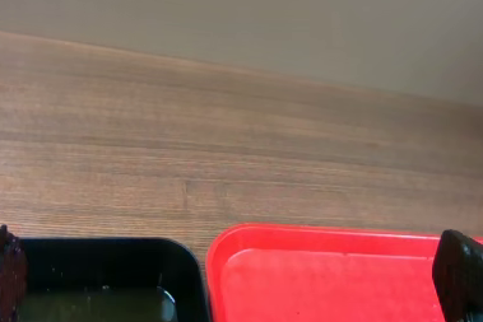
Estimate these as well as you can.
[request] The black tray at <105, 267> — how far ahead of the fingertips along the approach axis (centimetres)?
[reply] 11.9 centimetres.
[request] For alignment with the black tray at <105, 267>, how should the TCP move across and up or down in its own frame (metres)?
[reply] In gripper coordinates, pointing the fingers straight at the black tray at <105, 267> calls for a shift of 0.078 metres to the left and 0.134 metres down.
